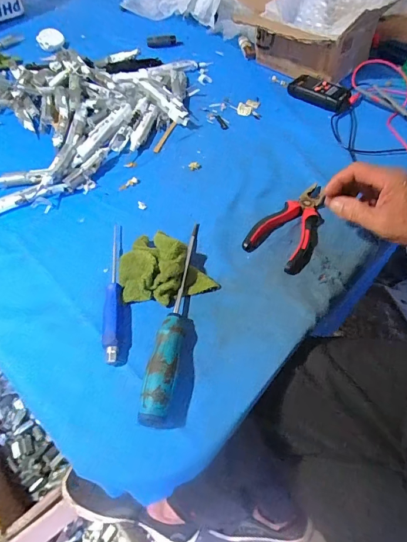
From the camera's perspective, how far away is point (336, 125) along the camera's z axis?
596mm

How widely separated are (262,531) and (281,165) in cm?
75.0

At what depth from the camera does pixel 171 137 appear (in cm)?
59.4

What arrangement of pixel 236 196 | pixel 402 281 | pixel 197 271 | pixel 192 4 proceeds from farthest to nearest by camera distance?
pixel 402 281 → pixel 192 4 → pixel 236 196 → pixel 197 271

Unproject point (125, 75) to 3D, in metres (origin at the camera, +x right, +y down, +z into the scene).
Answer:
(-0.149, -0.380, 0.683)

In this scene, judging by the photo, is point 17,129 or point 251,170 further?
point 17,129

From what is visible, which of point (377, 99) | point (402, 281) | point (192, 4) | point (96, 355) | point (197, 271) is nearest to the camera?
point (96, 355)

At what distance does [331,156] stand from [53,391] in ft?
1.607

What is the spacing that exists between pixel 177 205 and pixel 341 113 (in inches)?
14.10

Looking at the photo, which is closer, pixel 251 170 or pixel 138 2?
pixel 251 170

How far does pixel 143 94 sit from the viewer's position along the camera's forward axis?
0.635 metres

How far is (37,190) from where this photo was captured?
1.722 feet

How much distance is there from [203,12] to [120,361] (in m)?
0.799

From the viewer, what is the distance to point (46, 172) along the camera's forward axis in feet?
1.739

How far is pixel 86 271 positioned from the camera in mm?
457

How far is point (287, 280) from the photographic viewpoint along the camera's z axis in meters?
0.425

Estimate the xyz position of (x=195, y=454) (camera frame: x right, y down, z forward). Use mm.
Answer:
(-4, 158, 336)

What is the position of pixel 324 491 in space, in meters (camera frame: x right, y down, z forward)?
(0.143, 0.254, 0.437)

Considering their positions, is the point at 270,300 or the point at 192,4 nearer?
the point at 270,300

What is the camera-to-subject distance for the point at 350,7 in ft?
2.110

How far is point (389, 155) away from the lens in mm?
542

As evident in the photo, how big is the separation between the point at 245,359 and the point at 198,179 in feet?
0.924

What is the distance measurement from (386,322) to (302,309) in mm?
707
